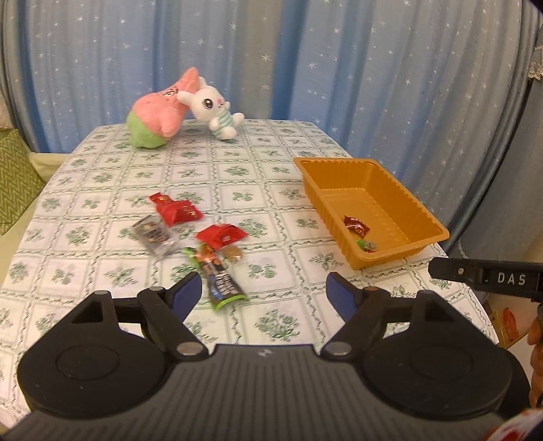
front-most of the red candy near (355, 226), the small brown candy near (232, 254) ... the small brown candy
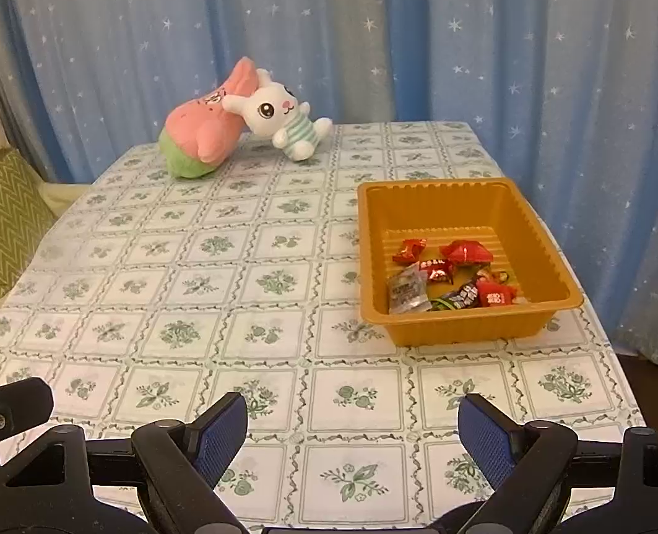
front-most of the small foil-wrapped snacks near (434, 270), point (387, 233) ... the small foil-wrapped snacks near (434, 270)
